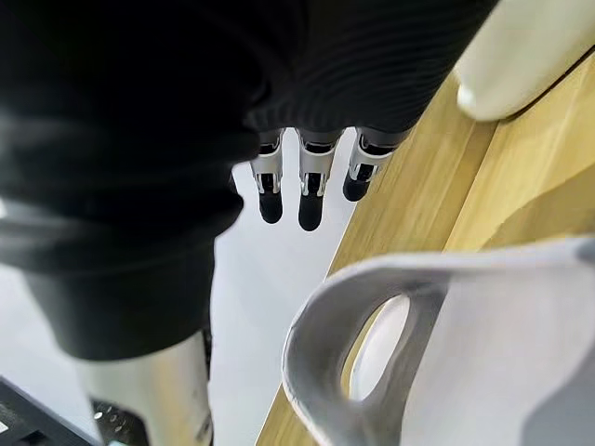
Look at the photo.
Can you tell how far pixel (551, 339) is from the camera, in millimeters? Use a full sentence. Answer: The range from the camera to pixel (551, 339) is 79 millimeters.
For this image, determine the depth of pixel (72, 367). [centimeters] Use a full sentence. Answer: The distance between the lens and pixel (72, 367) is 35 centimeters.
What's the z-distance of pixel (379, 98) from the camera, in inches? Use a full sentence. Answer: Seen from the camera, pixel (379, 98) lies at a depth of 3 inches.
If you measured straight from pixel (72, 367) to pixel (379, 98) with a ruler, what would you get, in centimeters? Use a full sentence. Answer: distance from pixel (72, 367) to pixel (379, 98) is roughly 46 centimeters
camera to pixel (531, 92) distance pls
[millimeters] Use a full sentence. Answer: Seen from the camera, pixel (531, 92) lies at a depth of 184 millimeters.
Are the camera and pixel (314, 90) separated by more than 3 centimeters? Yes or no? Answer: yes
